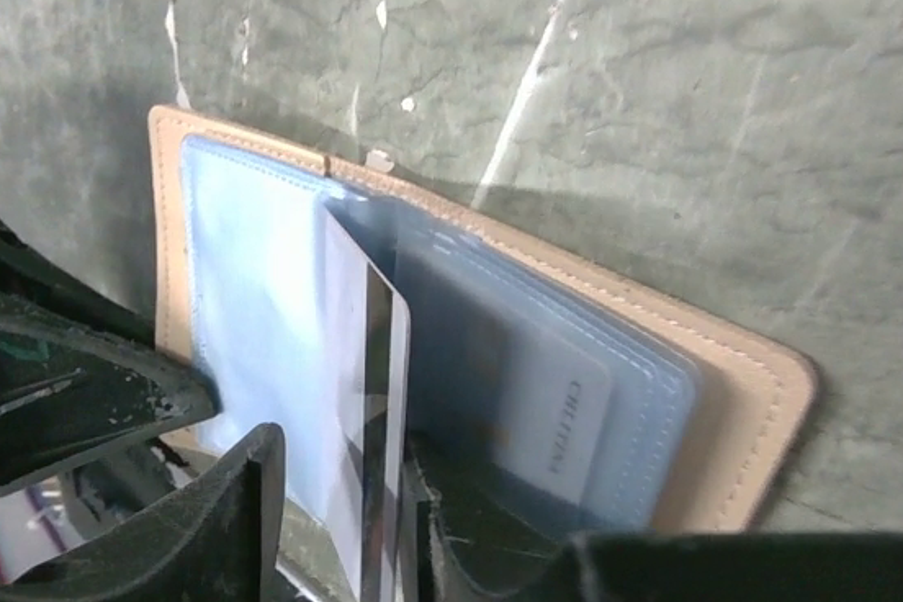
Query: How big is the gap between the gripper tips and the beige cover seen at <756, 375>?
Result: About 0.080 m.
